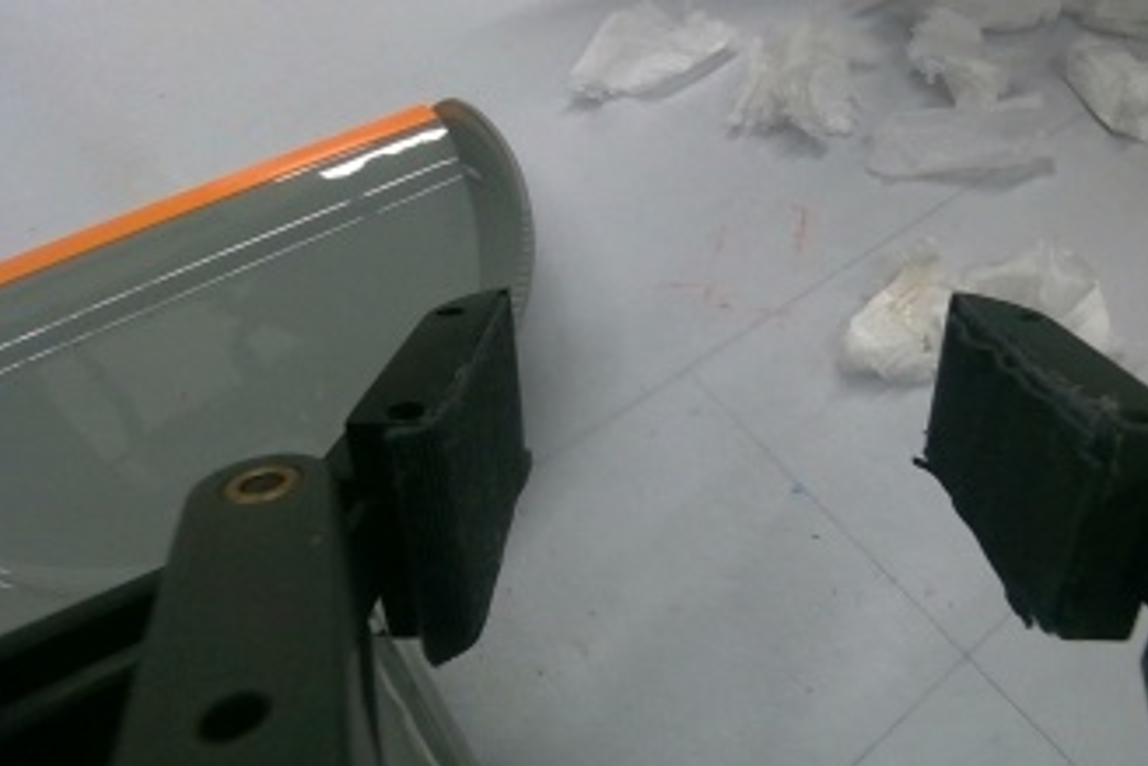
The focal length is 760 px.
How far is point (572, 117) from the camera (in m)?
0.250
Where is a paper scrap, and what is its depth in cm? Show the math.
Location: (649, 47)
Edge pixels: (581, 58), (734, 36)
Apparent size = sqrt((734 - 581)^2 + (58 - 36)^2) = 155 px
True size: about 5.5 cm
Depth = focal length * true size / apparent size = 760 * 5.5 / 155 = 27.0 cm
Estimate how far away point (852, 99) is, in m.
0.250
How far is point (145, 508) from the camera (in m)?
0.174
